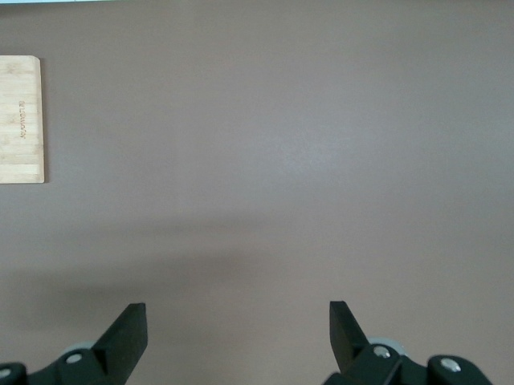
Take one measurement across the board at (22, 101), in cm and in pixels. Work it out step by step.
Physical size: about 23.8 cm
Edges: (22, 56), (22, 183)
Apparent size = 183 - 56 = 127 px
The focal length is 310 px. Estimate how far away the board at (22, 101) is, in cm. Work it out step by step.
Depth = focal length * physical size / apparent size = 310 * 23.8 / 127 = 58.1 cm
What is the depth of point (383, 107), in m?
0.597
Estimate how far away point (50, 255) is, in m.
0.610
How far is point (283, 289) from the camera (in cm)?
61.4
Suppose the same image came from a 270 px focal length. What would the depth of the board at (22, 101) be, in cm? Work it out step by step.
Depth = focal length * physical size / apparent size = 270 * 23.8 / 127 = 50.6 cm
